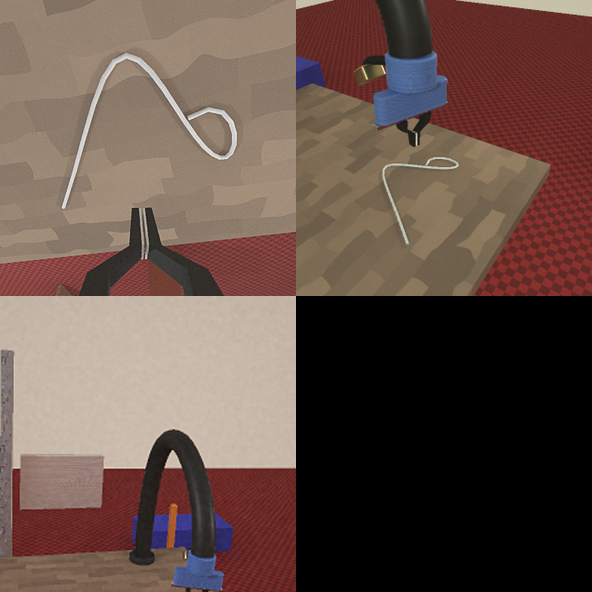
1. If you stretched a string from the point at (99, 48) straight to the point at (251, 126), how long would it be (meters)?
0.144m
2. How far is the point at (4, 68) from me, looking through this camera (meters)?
0.142m
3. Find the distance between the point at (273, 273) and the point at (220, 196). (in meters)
2.177m
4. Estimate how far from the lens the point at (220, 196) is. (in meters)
0.224m
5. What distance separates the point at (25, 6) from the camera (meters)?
0.123m
